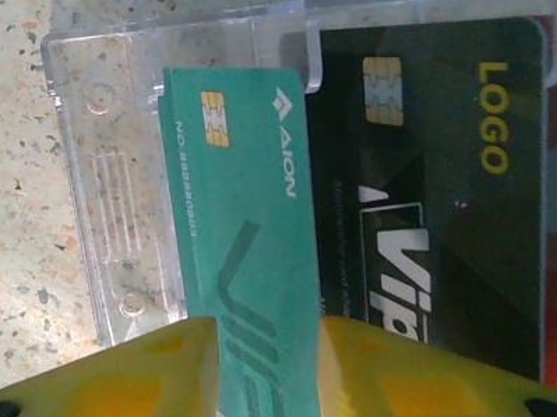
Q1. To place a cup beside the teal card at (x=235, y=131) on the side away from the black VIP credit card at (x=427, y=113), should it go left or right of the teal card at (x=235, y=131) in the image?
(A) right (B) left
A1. (B)

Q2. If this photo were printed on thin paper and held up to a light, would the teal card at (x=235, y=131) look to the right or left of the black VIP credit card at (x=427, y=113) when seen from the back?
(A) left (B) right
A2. (B)

